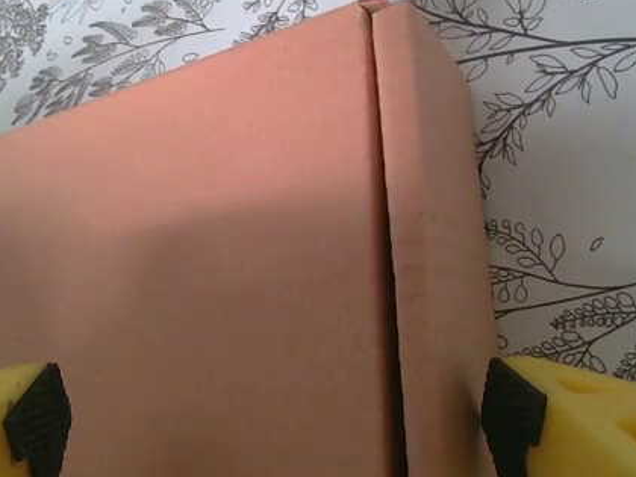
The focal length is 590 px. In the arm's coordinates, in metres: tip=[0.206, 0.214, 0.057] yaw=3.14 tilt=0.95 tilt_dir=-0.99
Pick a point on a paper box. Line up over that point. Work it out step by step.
Paper box: pixel (174, 255)
Going straight down, the gripper lands at: (276, 388)
Gap right in the image ≈ -0.023 m
Gap up in the image ≈ 0.024 m
Image right, in the arm's axes = (cos(yaw), sin(yaw)) = (cos(3.14), sin(3.14)) = (-1.000, 0.002)
Image up, in the arm's axes = (-sin(yaw), cos(yaw)) = (-0.002, -1.000)
Move = gap right × image right + gap up × image up = -0.023 × (-1.000, 0.002) + 0.024 × (-0.002, -1.000) = (0.023, -0.024) m
Goal = tip + move = (0.206, 0.214) + (0.023, -0.024) = (0.229, 0.190) m
Distance to move = √(0.023² + (-0.024)²) = 0.033 m
Already lined up (within 0.02 m)? 0.033 ≥ 0.02, so no
